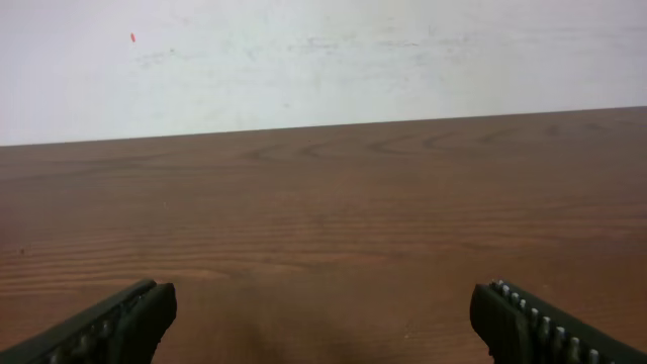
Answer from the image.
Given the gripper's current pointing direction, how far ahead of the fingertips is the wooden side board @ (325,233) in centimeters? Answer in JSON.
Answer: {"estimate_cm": 23.3}
